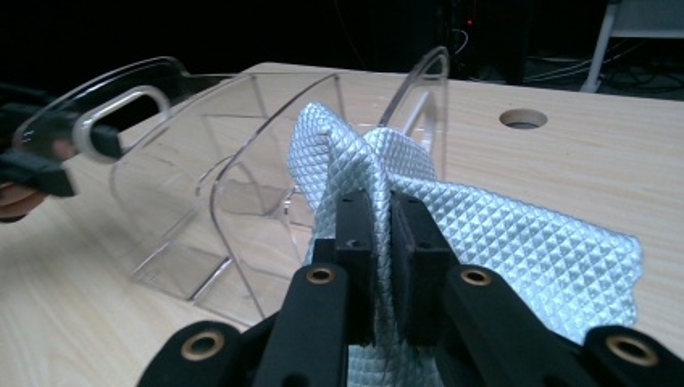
**Question:** how far away is the spot at (112, 321) from the camera in this shot
Report lengths in metres. Answer in JSON.
**Answer:** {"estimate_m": 0.271}

**Question:** From where this photo was taken, how far away is the spot at (381, 271)? Report lengths in metres. Answer in JSON.
**Answer:** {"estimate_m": 0.090}

**Question:** Which one is deeper in the image, the spot at (517, 24) or the spot at (178, 295)? Answer in JSON.
**Answer:** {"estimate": "spot at (517, 24)"}

**Question:** Please compute the straight-line distance between the spot at (354, 221) and the spot at (381, 271). Report lengths in metres. Answer in JSON.
**Answer:** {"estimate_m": 0.015}

**Question:** In the actual world, the spot at (112, 321) is how far from the spot at (233, 279)? Report lengths in metres. Answer in JSON.
**Answer:** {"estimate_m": 0.097}

**Question:** From where this photo was taken, how far away is the spot at (233, 279)? Report lengths in metres. Answer in JSON.
**Answer:** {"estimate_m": 0.284}

**Question:** i need the depth for the spot at (354, 221)
Report lengths in metres. Answer in JSON.
**Answer:** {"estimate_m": 0.085}

**Question:** Please tell me the depth of the spot at (638, 179) as seen from the camera. Report lengths in metres. Answer in JSON.
**Answer:** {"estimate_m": 0.292}

